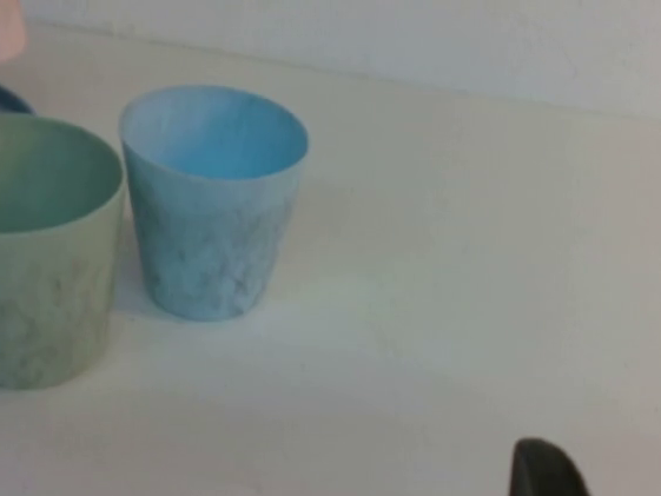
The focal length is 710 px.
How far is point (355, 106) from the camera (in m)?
0.540
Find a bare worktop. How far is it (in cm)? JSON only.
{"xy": [456, 295], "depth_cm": 39.7}
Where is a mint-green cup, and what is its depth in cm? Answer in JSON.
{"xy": [33, 248], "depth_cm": 24.2}
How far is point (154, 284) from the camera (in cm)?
34.1
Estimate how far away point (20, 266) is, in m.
0.246
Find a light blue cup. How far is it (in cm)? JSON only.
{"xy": [213, 200], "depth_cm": 28.9}
